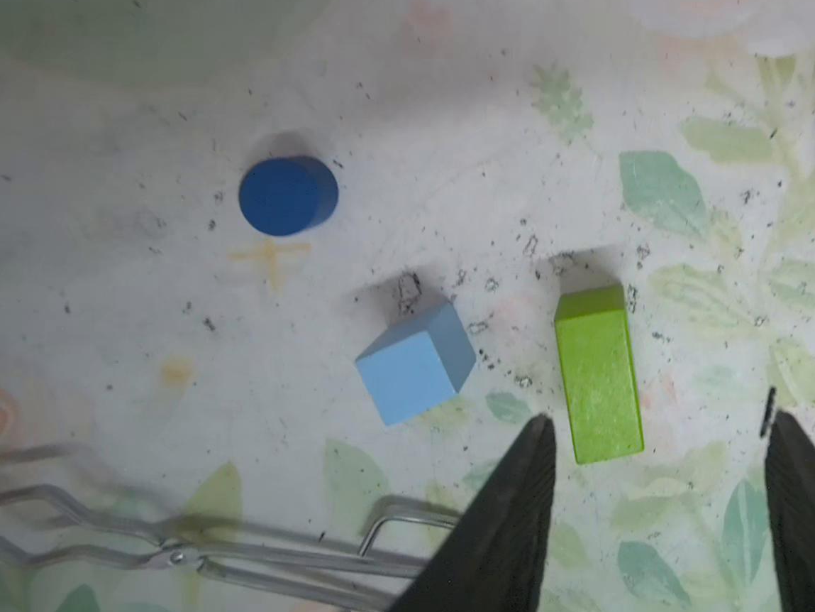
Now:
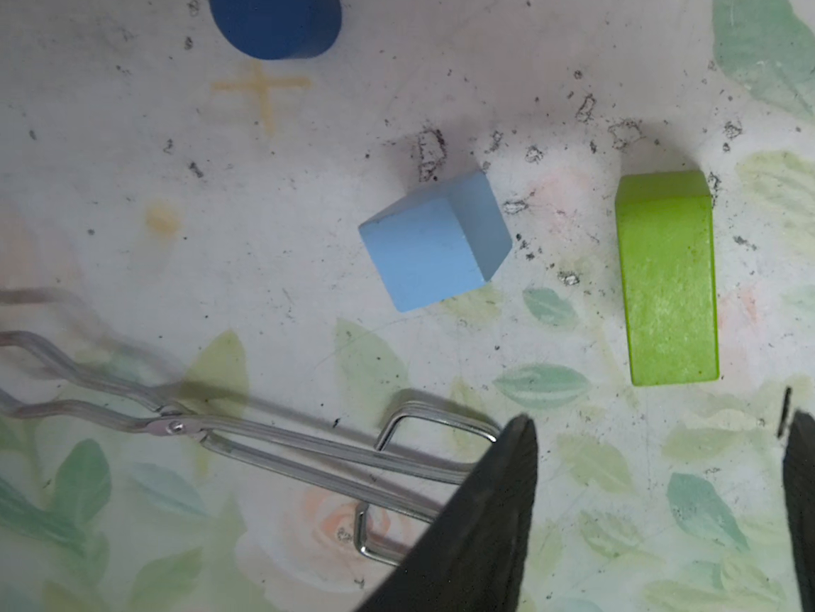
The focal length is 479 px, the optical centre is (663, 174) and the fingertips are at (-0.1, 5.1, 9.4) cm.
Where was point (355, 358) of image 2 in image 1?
[341, 472]
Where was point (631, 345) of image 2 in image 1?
[574, 431]
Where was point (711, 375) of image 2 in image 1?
[638, 448]
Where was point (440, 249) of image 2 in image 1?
[419, 368]
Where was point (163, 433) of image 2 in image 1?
[163, 566]
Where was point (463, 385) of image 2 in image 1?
[437, 485]
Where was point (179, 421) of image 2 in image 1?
[180, 552]
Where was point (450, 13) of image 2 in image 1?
[423, 186]
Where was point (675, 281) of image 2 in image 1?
[603, 375]
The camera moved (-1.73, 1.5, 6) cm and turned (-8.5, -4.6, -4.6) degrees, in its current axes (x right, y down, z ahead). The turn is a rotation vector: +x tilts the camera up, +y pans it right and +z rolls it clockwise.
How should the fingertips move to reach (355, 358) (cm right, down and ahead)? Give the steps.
Match in image 1: (341, 472)
Lens distortion: small
Without the rotation = (341, 472) rotated by (8.5, 4.6, 4.6) degrees = (397, 348)
Parallax in x = 397 − 355 = 42 px
Pixels from centre = 397 − 663 = -266 px
Depth = (focal length × move right − pixels from centre × move ahead) ÷ parallax = (479 × (-1.73) − (-266) × 6) ÷ 42 = (-828.67 − (-1596)) ÷ 42 = 767.33 ÷ 42 = 18.3 cm
Right of the camera ≈ -11.7 cm
Down from the camera ≈ 6.6 cm
From the fingertips = (right, down, depth) − fingertips = (-11.7, 6.6, 18.3) − (-0.1, 5.1, 9.4) = (-11.6, 1.5, 8.9) cm
If I closed now, would that point be between the fingertips? no
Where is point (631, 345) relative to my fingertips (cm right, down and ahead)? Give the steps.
Match in image 1: (574, 431)
Lens distortion: small
Without the rotation = (574, 431) rotated by (8.5, 4.6, 4.6) degrees = (602, 337)
Parallax in x = 602 − 631 = -29 px
Pixels from centre = 602 − 663 = -61 px
Depth = (focal length × move right − pixels from centre × move ahead) ÷ parallax = (479 × (-1.73) − (-61) × 6) ÷ (-29) = (-828.67 − (-366)) ÷ (-29) = -462.67 ÷ (-29) = 16.0 cm
Right of the camera ≈ -1.1 cm
Down from the camera ≈ 5.3 cm
From the fingertips = (right, down, depth) − fingertips = (-1.1, 5.3, 16.0) − (-0.1, 5.1, 9.4) = (-1.0, 0.2, 6.6) cm
If I closed now, would that point be between the fingertips? no
